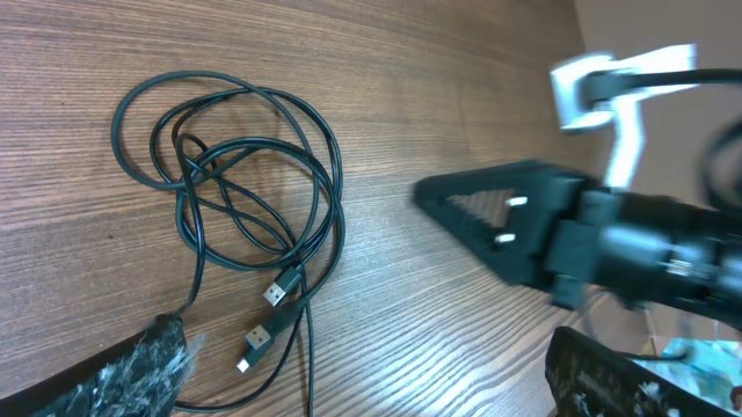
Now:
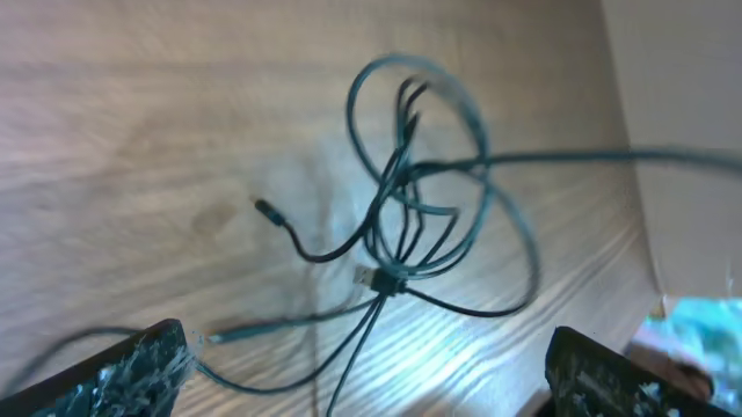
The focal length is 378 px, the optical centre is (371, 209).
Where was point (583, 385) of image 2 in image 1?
on the gripper
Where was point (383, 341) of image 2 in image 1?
[387, 366]
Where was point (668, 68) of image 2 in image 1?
[650, 120]
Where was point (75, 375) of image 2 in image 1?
on the gripper
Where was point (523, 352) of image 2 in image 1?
[518, 383]
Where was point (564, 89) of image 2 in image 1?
[555, 137]
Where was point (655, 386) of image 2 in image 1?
on the gripper
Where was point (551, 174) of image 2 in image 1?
hidden
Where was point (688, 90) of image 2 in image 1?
[668, 141]
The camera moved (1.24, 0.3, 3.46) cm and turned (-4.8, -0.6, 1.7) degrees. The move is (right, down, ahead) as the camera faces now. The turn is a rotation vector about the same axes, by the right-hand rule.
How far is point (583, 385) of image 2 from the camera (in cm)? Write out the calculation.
Same point in image 1: it moves with the camera, so can't triangulate
Depth ≈ 8.0 cm
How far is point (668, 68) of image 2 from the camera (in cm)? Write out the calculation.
Same point in image 1: (650, 120)
Lens distortion: small
With the camera's turn undone = (650, 120) rotated by (4.8, 0.6, -1.7) degrees = (660, 76)
Parallax in x = 660 − 668 = -8 px, too small to triangulate
Depth ≈ 62.7 cm
